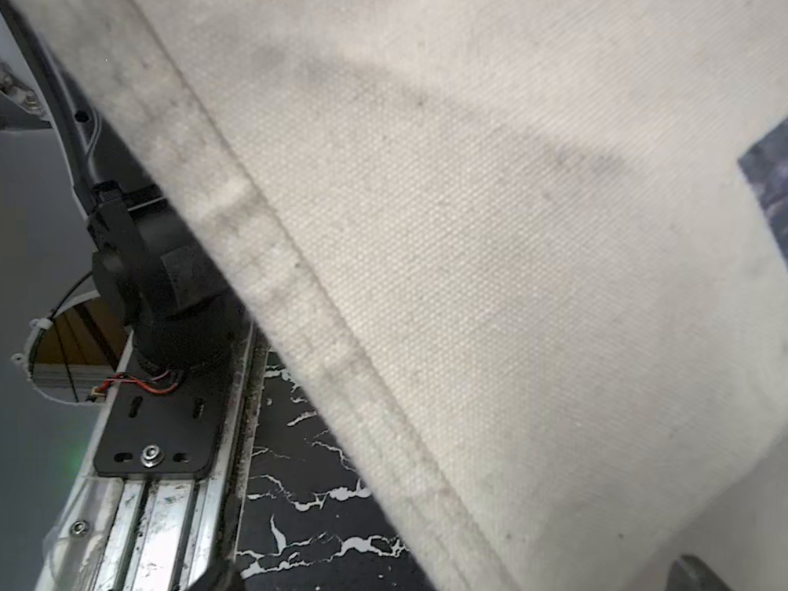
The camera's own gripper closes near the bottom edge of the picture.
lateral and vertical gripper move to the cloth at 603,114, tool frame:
Right 3.1 centimeters, up 6.7 centimeters
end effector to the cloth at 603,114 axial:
5.8 centimeters
